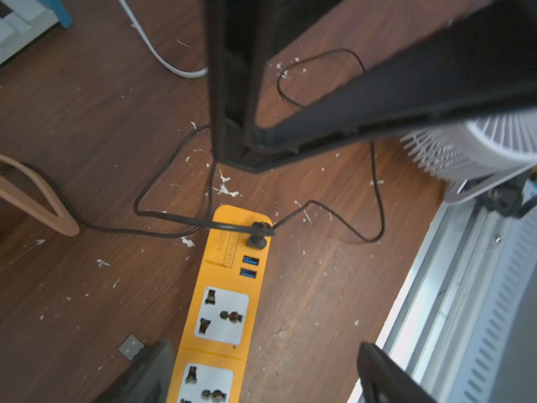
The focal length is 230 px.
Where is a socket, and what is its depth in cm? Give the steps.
Location: (223, 308)
Opposite edges: (199, 310), (245, 320)
Apparent size = √((245 - 199)² + (320 - 310)²) = 47 px
Real size ≈ 3.5 cm
Depth = focal length × real size / apparent size = 230 × 3.5 / 47 = 17.1 cm
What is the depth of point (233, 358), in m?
0.165
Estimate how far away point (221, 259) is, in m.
0.186
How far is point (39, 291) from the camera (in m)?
0.183
